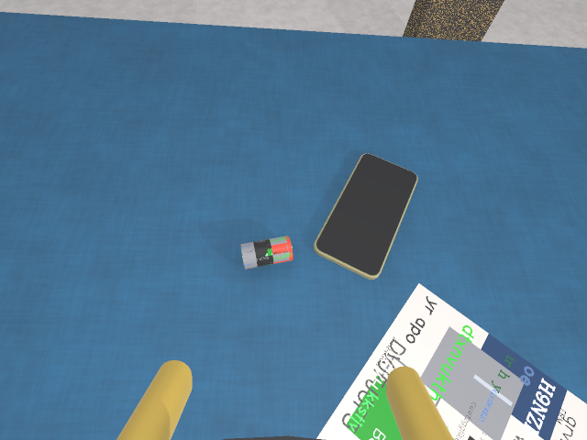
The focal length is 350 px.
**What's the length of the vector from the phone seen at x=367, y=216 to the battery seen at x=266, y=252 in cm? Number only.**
12.6

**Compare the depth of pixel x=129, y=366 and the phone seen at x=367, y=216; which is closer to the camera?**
pixel x=129, y=366

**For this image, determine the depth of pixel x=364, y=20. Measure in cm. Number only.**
218.2

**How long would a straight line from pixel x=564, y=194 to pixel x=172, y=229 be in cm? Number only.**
48.1

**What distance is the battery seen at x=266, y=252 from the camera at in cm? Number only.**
34.5

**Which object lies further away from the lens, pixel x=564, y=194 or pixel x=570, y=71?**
pixel x=570, y=71

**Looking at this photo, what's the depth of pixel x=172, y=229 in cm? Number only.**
37.7

